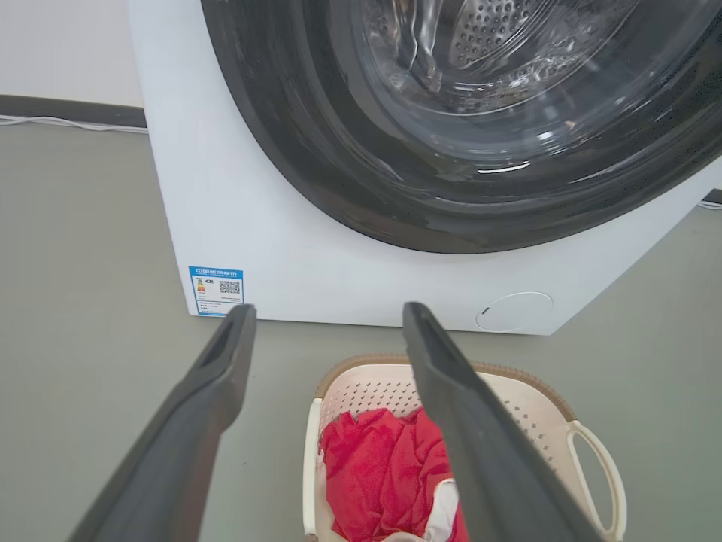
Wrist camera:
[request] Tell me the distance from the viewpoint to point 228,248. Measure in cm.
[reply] Approximately 45.9 cm.
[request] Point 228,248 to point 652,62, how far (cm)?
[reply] Straight line: 48.3 cm.
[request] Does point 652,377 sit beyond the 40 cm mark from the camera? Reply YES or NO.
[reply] YES
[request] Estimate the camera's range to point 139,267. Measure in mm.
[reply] 583 mm.
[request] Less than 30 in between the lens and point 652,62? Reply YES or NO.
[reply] YES
